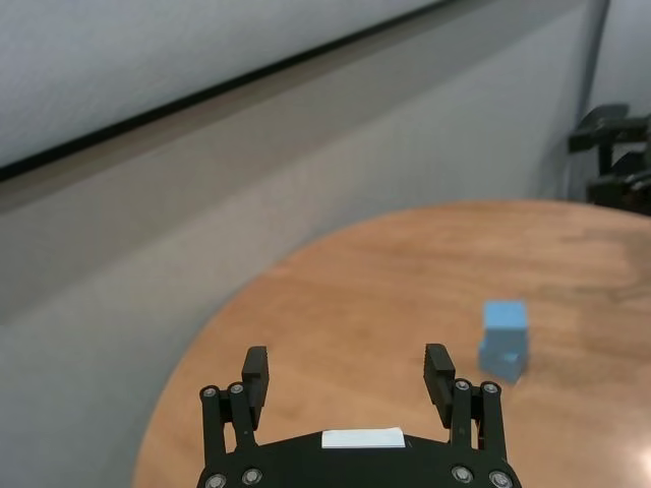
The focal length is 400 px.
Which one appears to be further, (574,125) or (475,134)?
(574,125)

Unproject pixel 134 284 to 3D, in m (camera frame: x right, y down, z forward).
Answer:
(-0.208, 0.040, 0.444)

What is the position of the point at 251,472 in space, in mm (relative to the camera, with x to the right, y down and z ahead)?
(-17, 56, 99)

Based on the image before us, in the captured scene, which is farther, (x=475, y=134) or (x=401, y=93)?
(x=475, y=134)

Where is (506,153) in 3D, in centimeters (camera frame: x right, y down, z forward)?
(45.3, -23.3, 97.2)

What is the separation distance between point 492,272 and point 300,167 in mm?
287

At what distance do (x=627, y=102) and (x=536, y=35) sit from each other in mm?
428

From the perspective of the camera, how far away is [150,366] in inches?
18.92

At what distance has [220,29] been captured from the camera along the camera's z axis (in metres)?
0.42

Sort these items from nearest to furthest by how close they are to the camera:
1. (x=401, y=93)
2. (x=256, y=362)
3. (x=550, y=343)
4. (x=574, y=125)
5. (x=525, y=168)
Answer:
(x=256, y=362) → (x=550, y=343) → (x=401, y=93) → (x=525, y=168) → (x=574, y=125)

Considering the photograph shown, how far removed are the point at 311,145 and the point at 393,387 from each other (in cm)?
35.2

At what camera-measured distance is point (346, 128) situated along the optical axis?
0.60m

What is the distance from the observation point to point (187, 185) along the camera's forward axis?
0.46 metres

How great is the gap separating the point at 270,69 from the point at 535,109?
0.85m

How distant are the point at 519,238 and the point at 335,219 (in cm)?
26.8

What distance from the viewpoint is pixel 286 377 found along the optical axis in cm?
38.9

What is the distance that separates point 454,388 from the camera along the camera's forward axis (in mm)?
143

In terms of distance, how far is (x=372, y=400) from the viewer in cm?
34.3

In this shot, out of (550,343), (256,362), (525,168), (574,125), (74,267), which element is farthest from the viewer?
(574,125)

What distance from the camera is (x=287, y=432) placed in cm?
33.9

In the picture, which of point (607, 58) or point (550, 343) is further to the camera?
point (607, 58)

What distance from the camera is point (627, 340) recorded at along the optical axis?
32.8cm

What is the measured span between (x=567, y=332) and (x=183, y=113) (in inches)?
17.24
